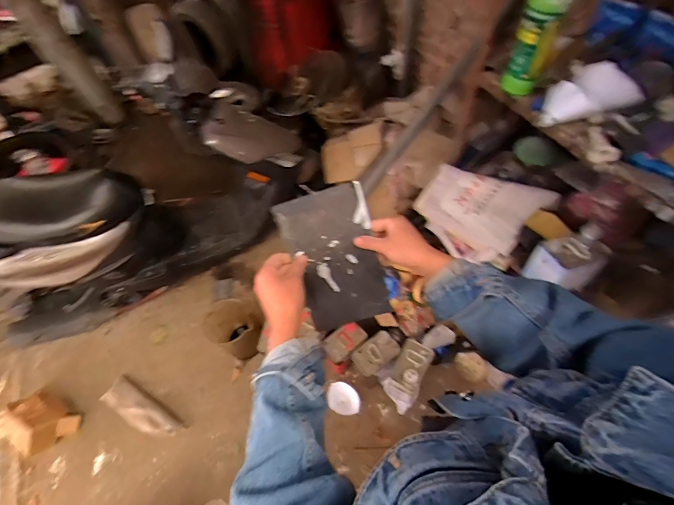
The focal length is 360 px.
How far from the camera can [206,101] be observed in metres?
1.129

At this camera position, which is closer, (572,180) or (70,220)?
(572,180)

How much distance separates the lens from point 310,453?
1.266ft

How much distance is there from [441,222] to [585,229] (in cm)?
41.8

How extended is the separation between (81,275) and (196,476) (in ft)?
2.855

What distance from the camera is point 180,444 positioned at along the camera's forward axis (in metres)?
1.422

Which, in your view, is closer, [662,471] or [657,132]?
[662,471]

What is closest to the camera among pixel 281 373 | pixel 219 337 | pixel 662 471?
pixel 662 471

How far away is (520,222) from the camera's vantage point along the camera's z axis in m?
1.194

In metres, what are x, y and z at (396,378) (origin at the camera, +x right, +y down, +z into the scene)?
(0.208, 0.439, 1.257)

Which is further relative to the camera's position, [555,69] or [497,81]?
[497,81]

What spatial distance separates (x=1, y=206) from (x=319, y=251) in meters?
1.265

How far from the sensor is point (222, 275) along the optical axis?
189.2cm

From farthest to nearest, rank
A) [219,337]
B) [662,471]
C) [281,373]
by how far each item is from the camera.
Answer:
[219,337], [281,373], [662,471]

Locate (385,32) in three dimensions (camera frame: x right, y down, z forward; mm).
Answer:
(269, -1223, 2011)

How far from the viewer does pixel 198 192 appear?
107.82 inches

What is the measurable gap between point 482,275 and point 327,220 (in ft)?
0.795

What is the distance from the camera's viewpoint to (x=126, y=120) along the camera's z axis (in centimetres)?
239.3

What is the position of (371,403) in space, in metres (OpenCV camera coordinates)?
(0.142, 0.622, 1.485)

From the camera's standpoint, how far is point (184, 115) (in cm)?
111.3

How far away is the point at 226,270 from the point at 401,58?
1479mm

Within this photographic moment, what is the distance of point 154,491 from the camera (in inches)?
53.97

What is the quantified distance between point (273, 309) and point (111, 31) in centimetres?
245.4
